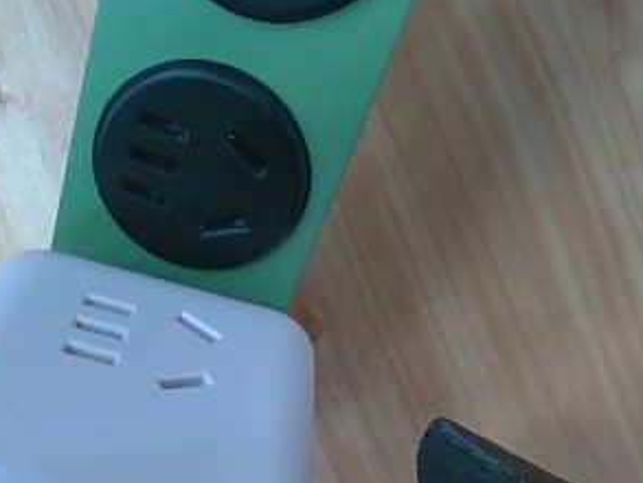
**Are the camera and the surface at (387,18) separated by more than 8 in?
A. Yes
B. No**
B

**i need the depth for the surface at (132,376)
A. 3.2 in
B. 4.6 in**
B

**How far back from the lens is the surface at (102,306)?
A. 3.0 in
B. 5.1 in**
B

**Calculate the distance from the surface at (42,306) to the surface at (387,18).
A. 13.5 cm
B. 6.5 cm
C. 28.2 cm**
B

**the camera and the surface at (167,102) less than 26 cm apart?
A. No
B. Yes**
B

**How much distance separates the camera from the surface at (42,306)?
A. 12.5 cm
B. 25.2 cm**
A

